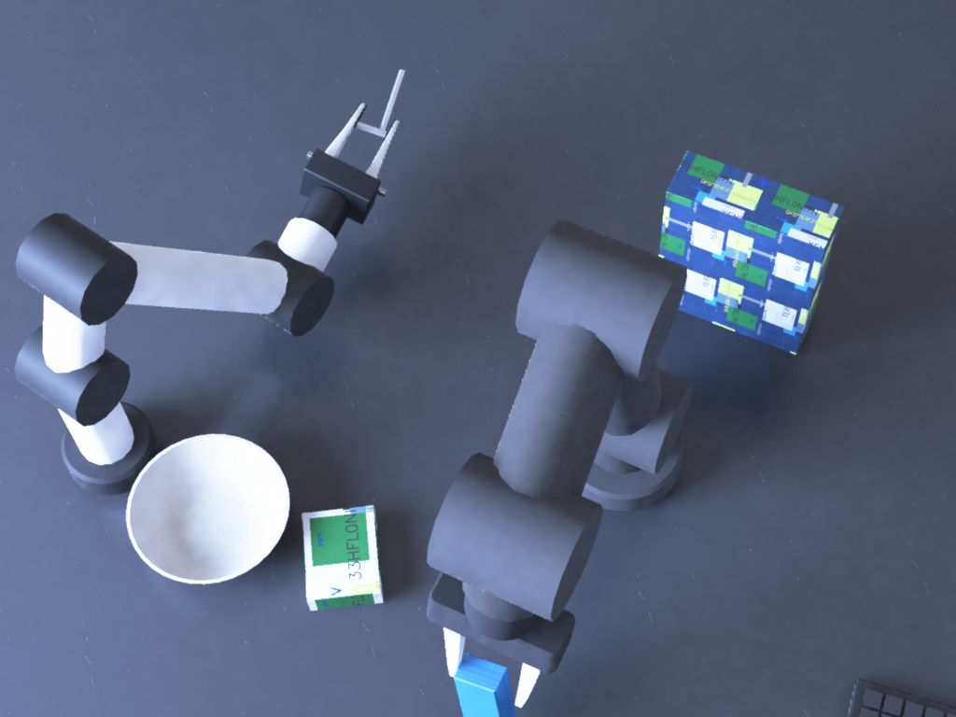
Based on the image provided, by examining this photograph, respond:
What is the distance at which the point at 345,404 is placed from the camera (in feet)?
5.708

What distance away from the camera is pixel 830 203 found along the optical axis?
63.06 inches

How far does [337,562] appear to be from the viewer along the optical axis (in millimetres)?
1624

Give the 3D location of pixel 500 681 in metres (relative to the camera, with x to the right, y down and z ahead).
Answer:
(0.020, 0.284, 1.466)

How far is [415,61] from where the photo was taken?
6.434ft

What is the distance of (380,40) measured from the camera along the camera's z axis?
1.978 metres

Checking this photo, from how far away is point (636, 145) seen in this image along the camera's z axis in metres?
1.892

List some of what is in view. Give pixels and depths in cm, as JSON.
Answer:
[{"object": "bowl", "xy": [207, 509], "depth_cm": 168.2}, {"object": "hex key", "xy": [389, 108], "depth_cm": 181.8}]

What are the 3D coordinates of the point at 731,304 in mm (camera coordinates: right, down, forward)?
(262, -56, 1728)

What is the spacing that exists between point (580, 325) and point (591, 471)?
42.2 centimetres

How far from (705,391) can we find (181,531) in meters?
0.554

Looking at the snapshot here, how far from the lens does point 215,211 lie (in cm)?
186.5

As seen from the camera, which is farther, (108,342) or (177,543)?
(108,342)

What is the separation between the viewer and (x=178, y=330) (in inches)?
70.50

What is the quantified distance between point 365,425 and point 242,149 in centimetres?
38.6

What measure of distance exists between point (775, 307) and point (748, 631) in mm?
329

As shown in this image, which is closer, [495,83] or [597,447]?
[597,447]

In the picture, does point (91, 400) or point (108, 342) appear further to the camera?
point (108, 342)
